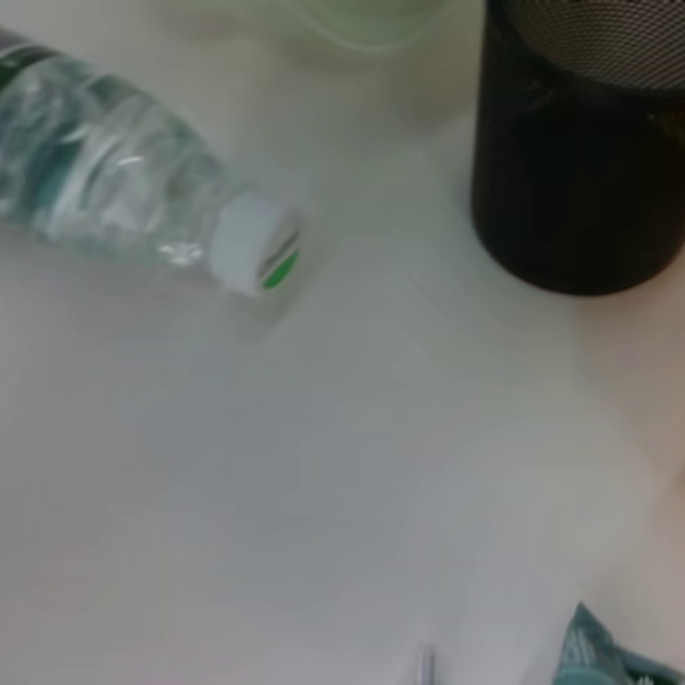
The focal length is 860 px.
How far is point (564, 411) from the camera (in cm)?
28.2
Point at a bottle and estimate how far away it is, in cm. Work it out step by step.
Position in the image: (56, 146)
Edges: (65, 247), (135, 88)
Apparent span = sqrt((135 - 65)^2 + (247 - 88)^2) = 174 px
True span ≈ 5.7 cm
Depth = focal length * true span / apparent span = 860 * 5.7 / 174 = 28.2 cm
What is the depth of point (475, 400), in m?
0.285
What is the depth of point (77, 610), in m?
0.263
